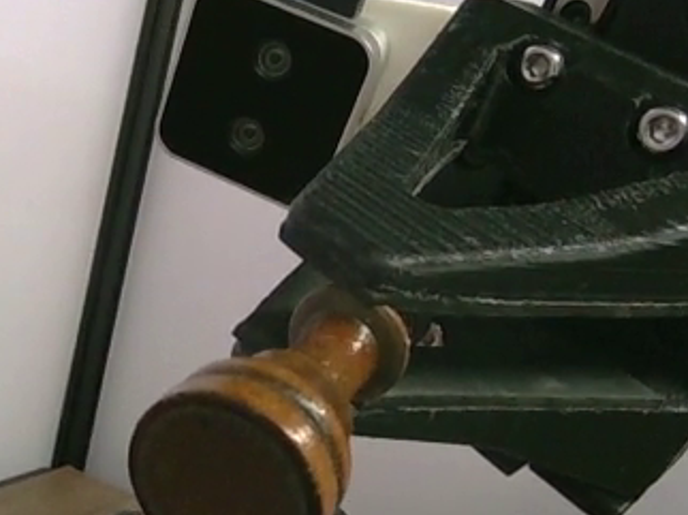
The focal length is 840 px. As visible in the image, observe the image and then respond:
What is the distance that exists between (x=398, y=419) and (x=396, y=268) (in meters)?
0.023

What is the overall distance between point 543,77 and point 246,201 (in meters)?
0.748

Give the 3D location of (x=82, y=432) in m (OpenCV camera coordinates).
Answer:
(-0.296, 0.198, 0.916)

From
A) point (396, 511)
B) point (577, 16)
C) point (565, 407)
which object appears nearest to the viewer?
point (565, 407)

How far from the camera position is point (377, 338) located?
0.293 feet

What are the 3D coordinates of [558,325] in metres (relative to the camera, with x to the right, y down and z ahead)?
(0.033, 0.011, 0.139)

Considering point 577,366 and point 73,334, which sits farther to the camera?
point 73,334

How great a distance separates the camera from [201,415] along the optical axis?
0.065 meters

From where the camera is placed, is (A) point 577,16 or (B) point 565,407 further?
(A) point 577,16

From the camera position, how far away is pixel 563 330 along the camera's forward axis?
5.47 inches

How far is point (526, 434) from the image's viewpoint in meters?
0.121

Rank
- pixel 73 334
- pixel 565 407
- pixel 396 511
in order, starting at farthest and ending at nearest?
pixel 73 334 > pixel 396 511 > pixel 565 407

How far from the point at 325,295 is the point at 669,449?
0.077 meters

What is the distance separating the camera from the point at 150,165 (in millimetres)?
910

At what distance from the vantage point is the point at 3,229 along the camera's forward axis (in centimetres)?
75.7

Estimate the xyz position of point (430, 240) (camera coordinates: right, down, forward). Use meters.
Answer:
(0.009, -0.002, 0.094)

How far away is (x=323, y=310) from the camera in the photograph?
0.297 ft

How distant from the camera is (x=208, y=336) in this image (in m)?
0.882

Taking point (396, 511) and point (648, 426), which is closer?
point (648, 426)

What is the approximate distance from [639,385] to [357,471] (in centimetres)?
71.5

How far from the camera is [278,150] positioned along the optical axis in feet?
0.618

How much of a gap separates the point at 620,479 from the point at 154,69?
82.0cm

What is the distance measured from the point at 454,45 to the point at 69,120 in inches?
29.32
